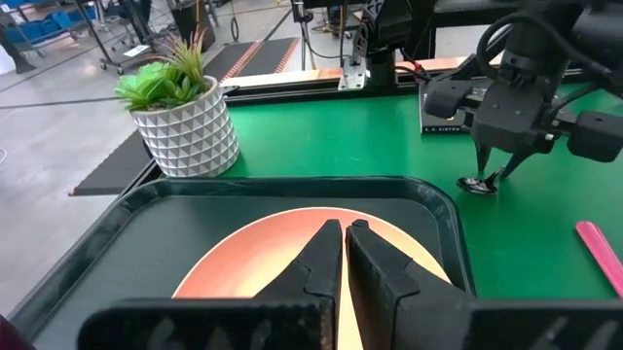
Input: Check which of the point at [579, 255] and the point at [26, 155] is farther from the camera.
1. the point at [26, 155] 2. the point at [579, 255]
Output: 1. the point at [26, 155]
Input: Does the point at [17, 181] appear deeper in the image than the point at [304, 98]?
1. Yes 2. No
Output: 1. Yes
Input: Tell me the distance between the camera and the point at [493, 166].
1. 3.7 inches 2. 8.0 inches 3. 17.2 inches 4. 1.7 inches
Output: 3. 17.2 inches
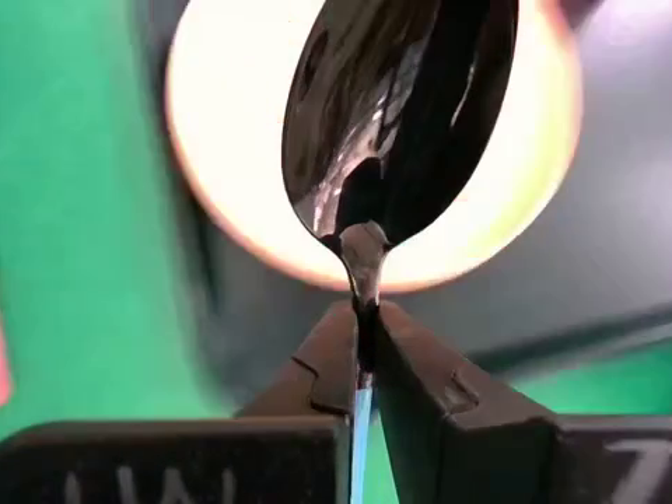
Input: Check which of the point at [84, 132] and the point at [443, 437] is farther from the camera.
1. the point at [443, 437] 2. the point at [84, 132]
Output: 2. the point at [84, 132]
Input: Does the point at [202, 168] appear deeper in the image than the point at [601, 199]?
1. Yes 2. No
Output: 2. No
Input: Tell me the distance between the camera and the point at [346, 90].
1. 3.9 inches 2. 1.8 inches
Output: 1. 3.9 inches
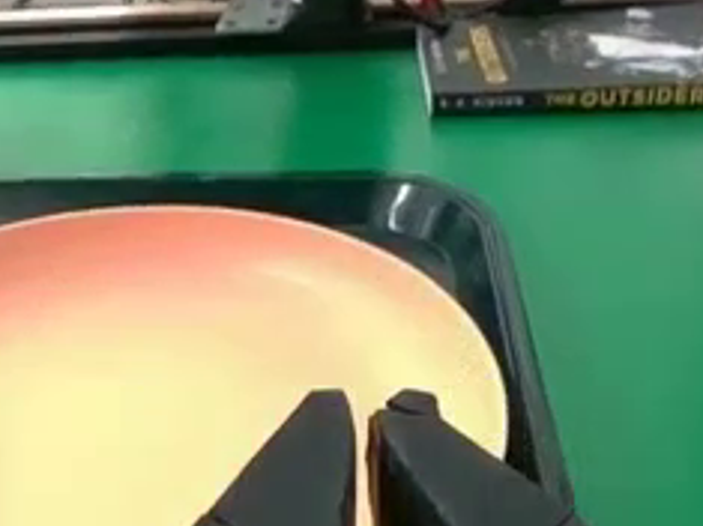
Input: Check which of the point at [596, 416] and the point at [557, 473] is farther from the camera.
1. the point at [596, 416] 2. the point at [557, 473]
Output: 1. the point at [596, 416]
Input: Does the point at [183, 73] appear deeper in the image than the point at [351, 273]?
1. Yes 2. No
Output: 1. Yes
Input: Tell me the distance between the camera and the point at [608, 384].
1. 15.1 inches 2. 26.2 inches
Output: 1. 15.1 inches
